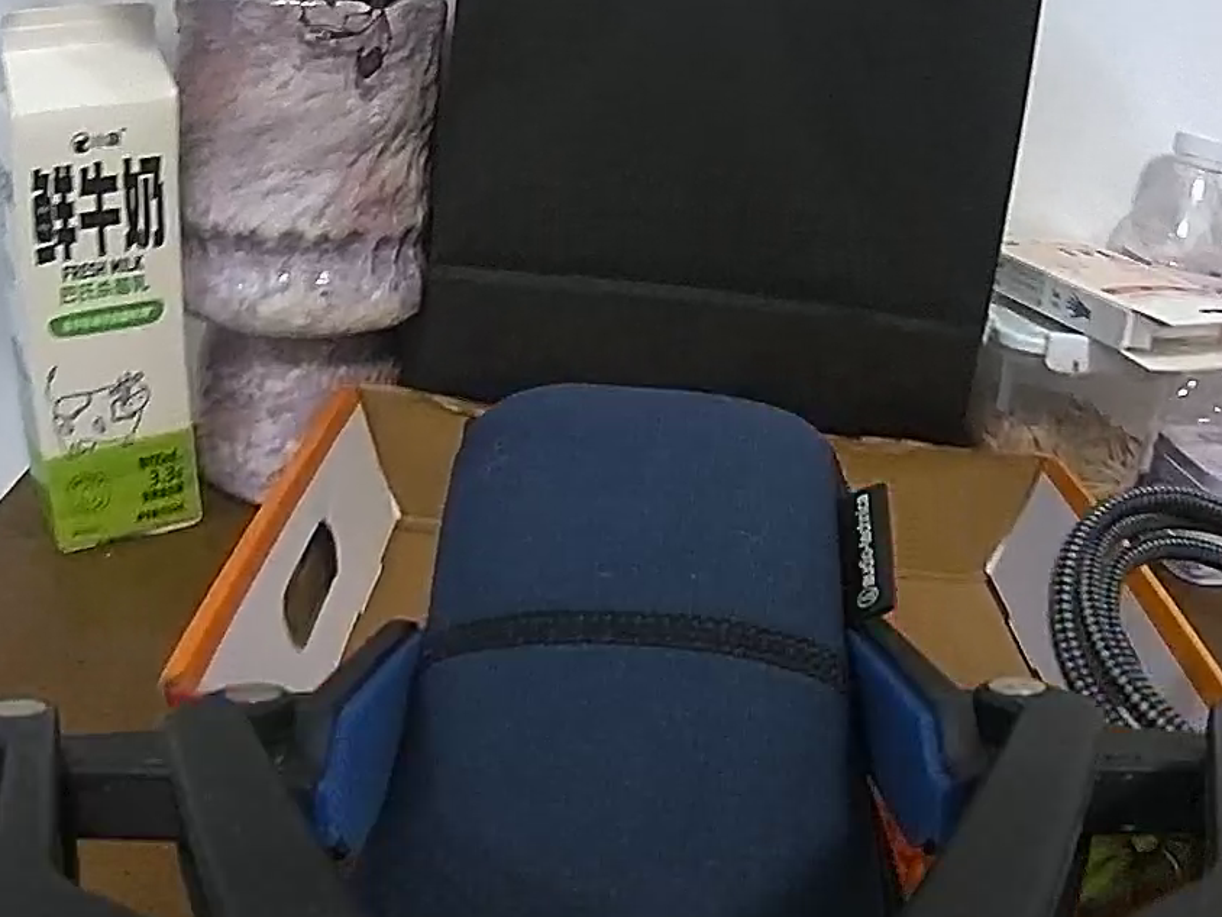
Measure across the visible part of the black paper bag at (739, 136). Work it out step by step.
True span ≈ 25.2 cm
Edges: (440, 94), (1012, 176)
Span in the image = √((1012 − 440)² + (176 − 94)²) = 578 px
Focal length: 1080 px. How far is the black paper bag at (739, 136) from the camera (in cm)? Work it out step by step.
Distance = focal length × true span ÷ span in the image = 1080 × 25.2 ÷ 578 = 47.1 cm
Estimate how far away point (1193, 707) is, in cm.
32.1
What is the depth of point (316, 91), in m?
0.42
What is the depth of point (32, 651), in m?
0.37
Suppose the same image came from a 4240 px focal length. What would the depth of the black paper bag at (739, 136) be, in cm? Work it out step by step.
Distance = focal length × true span ÷ span in the image = 4240 × 25.2 ÷ 578 = 184.9 cm
